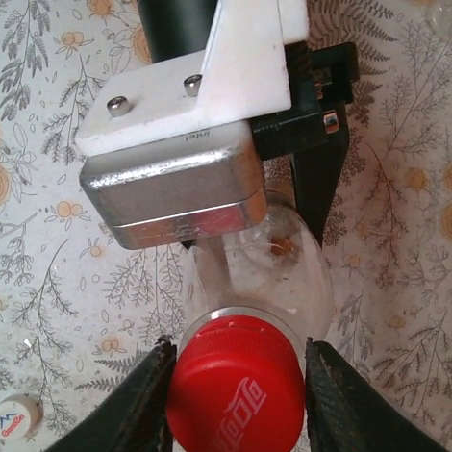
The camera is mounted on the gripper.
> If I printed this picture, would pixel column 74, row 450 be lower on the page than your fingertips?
Yes.
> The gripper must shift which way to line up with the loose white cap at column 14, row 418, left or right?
From what I can see, left.
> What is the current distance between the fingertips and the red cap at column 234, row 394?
19 mm from the fingertips.
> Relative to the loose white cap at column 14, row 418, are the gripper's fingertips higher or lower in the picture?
The gripper's fingertips are higher in the picture.
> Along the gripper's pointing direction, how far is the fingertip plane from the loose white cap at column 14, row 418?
Around 120 mm to go.
